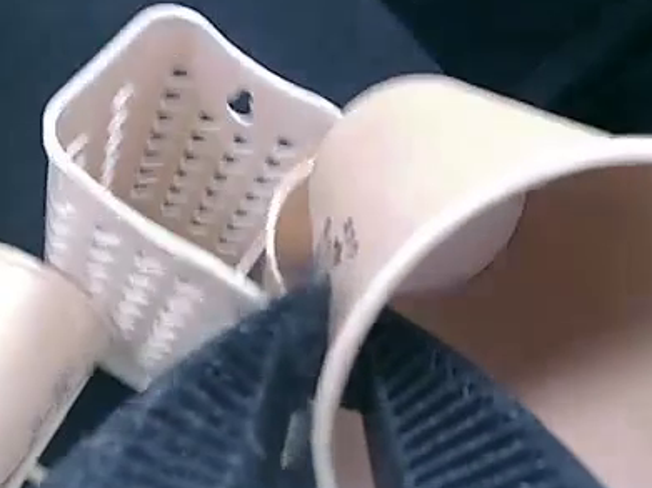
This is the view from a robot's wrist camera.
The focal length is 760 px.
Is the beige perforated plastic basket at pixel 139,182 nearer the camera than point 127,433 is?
No

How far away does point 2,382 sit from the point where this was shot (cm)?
27.8 cm

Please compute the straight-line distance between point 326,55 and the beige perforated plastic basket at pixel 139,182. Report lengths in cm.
15.6 cm

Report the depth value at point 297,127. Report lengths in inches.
12.0 in

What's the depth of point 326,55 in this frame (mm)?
460 mm

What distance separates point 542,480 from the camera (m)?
0.091 m

